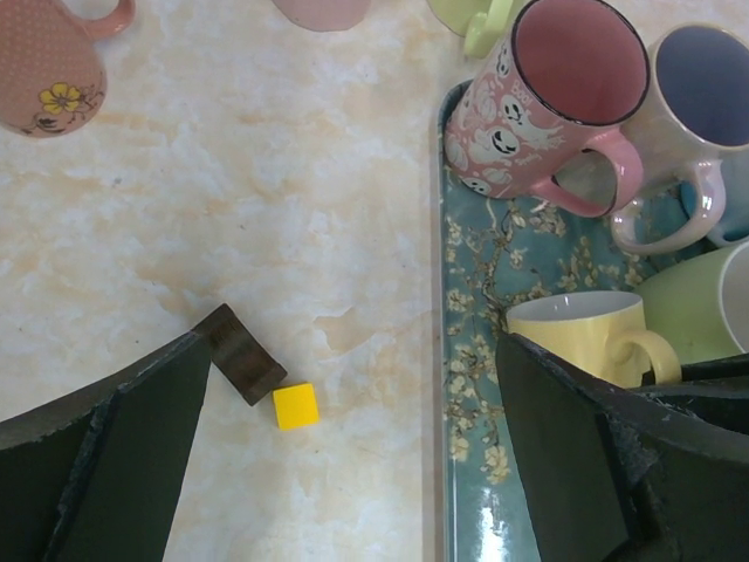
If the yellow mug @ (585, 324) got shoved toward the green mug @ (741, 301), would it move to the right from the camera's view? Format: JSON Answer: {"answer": "yes"}
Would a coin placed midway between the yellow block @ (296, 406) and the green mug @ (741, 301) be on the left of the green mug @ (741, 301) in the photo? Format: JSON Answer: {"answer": "yes"}
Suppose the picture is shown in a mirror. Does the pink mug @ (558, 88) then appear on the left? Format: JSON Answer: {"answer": "yes"}
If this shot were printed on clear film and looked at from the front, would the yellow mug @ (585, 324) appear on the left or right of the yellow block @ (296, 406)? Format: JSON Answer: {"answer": "right"}
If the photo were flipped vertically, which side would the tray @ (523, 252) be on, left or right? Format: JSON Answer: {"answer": "right"}
